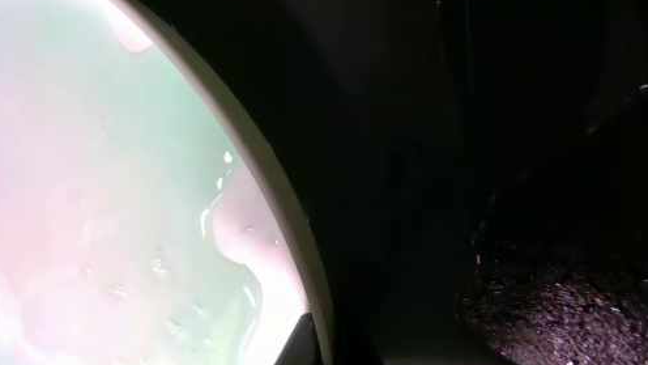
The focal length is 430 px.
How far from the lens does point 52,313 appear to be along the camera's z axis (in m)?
0.14

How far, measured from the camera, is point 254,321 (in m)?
0.11

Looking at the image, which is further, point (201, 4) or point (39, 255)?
point (39, 255)

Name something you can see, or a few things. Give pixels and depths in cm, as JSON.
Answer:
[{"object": "wet black tray", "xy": [537, 155], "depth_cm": 7.3}]

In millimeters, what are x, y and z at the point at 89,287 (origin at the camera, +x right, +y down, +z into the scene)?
(-72, 32, 129)

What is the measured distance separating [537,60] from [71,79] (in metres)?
0.11

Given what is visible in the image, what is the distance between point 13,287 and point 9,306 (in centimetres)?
1.0

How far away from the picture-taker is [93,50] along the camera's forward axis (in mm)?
102

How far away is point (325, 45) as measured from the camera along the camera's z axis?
0.08m

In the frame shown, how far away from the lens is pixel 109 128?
0.11 meters

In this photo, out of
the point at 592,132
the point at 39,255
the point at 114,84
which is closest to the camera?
the point at 592,132

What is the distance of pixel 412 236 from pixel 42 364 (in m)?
0.15

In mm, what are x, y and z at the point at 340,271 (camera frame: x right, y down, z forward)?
(4, 20, 93)

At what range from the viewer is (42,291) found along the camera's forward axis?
139 millimetres

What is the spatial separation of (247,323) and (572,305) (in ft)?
0.24

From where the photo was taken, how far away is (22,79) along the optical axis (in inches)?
4.51

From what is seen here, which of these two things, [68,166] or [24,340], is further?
[24,340]

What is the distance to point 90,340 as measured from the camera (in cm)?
13.6
